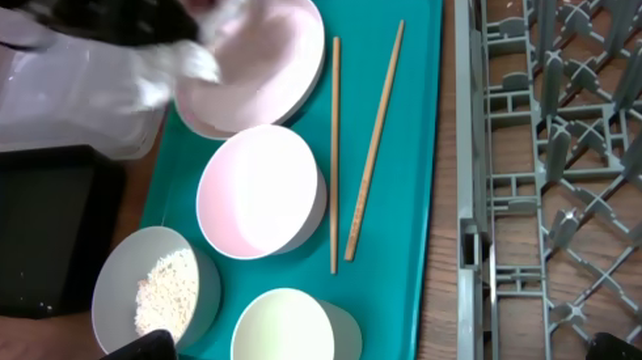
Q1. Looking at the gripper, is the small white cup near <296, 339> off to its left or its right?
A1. Left

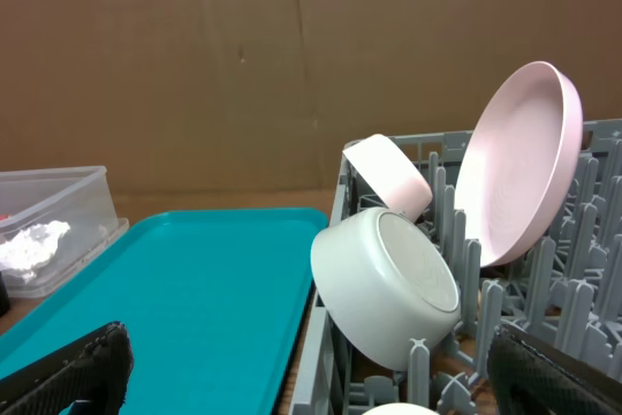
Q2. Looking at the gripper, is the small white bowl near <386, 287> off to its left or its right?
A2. Right

